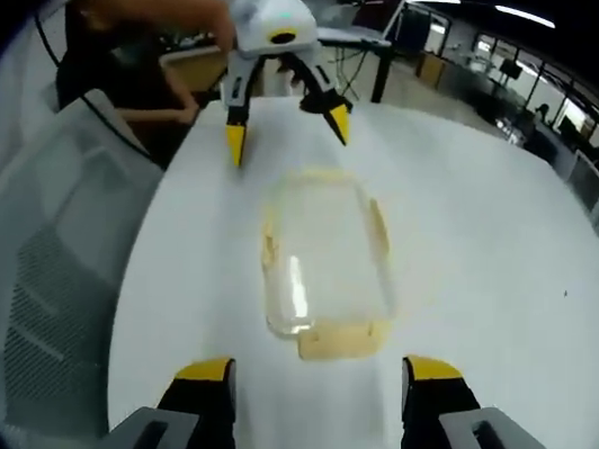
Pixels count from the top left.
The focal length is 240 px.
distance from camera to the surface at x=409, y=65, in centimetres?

~437.2 centimetres

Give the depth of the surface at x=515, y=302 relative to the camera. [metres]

~0.181 metres

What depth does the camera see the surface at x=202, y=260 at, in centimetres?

~20.3 centimetres

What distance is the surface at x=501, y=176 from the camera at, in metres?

~0.361 metres

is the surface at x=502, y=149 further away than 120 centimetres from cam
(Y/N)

N

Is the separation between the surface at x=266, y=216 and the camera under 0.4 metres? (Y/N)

Y

